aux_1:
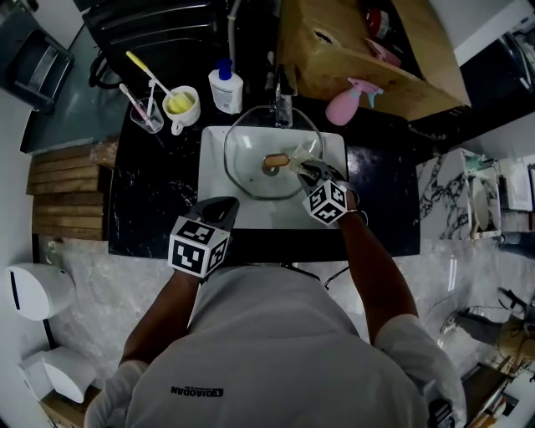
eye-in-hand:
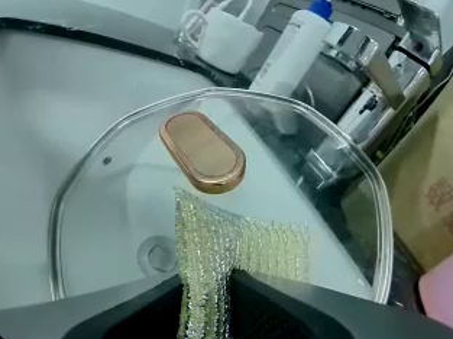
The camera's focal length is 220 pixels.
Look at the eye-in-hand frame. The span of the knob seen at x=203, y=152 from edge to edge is 1.4 in.
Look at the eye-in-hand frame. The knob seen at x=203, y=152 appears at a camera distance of 5.2 in.
